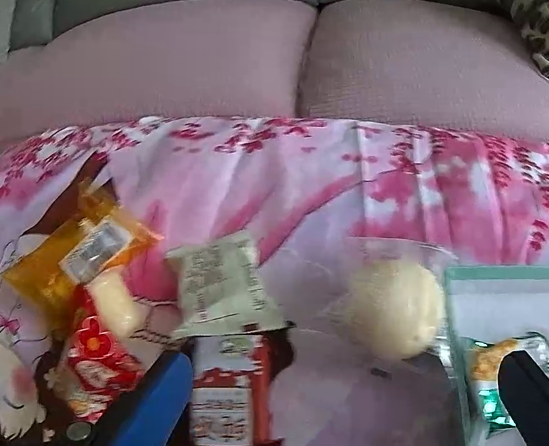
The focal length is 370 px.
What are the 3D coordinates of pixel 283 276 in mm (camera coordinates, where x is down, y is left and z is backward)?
(36, -5, -242)

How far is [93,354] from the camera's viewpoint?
170 millimetres

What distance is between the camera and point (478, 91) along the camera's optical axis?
1.279 ft

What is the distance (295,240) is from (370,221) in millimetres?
58

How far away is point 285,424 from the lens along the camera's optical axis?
17.9cm

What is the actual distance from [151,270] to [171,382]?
0.170 m

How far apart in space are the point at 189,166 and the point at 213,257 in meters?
0.108

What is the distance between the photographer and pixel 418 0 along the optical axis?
2.270 feet

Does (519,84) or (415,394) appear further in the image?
(519,84)

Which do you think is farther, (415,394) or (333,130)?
(333,130)

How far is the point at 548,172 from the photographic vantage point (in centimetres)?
29.1

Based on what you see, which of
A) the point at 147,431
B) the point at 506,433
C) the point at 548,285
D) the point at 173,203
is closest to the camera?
the point at 147,431

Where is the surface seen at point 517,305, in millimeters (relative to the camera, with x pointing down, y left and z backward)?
(55, -163, -202)

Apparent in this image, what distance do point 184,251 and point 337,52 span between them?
0.396 metres

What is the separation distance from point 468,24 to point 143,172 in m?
0.626

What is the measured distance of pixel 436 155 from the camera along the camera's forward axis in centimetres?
31.1

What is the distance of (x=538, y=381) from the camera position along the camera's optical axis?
0.069 metres

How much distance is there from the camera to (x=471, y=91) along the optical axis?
0.390 meters

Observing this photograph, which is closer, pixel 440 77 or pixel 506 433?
pixel 506 433

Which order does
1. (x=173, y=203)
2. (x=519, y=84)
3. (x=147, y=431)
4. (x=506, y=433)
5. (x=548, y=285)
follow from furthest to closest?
1. (x=519, y=84)
2. (x=173, y=203)
3. (x=548, y=285)
4. (x=506, y=433)
5. (x=147, y=431)

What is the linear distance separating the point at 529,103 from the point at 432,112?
151 mm

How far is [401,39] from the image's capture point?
50.1 cm

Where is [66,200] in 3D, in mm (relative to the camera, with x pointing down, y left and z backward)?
(-23, 196, -299)
